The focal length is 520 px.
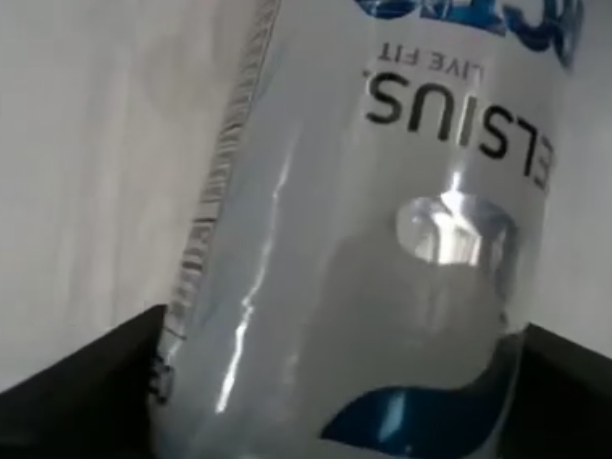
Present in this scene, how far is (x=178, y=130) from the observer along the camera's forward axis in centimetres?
12.6

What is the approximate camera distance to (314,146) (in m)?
0.08

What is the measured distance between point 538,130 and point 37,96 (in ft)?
0.37

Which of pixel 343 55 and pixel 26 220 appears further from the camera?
pixel 26 220

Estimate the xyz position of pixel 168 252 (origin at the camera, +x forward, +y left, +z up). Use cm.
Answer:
(12.1, 3.3, -0.6)

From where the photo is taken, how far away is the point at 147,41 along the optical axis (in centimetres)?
12.9

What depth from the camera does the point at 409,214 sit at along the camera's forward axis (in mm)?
73

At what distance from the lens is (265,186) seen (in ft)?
0.25

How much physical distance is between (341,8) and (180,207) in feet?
0.21

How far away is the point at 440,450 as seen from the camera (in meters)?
0.07

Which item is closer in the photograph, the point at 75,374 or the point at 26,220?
the point at 75,374

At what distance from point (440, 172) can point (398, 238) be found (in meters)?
0.01

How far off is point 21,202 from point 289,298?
3.32 inches

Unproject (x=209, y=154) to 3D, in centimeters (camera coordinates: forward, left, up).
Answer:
(12.5, 2.4, 1.8)

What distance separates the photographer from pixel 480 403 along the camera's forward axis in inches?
2.81

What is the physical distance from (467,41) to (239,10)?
2.88 inches

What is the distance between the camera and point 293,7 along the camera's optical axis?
3.26 inches

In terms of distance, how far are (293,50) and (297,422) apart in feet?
0.18

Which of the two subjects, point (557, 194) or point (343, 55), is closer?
point (343, 55)

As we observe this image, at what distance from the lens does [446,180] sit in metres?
0.07

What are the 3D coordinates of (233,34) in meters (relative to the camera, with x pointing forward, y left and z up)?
(0.130, 0.019, 0.049)
